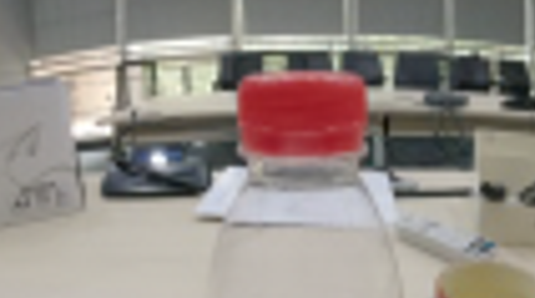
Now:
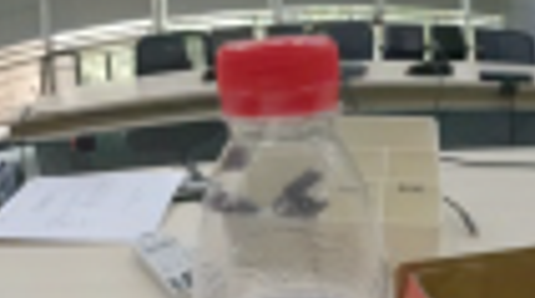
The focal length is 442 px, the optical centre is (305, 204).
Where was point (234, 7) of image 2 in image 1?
[310, 31]
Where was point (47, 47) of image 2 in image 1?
[123, 56]
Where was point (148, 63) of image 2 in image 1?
[228, 79]
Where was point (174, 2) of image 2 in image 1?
[251, 22]
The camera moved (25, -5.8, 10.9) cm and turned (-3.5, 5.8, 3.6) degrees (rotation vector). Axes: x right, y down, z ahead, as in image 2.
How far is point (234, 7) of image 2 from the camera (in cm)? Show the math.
In image 1: (310, 31)
Lens distortion: too large to triangulate
Depth by eye ≈ 477.6 cm
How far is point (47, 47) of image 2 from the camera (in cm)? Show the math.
In image 1: (123, 56)
Lens distortion: too large to triangulate
Depth by eye ≈ 425.3 cm
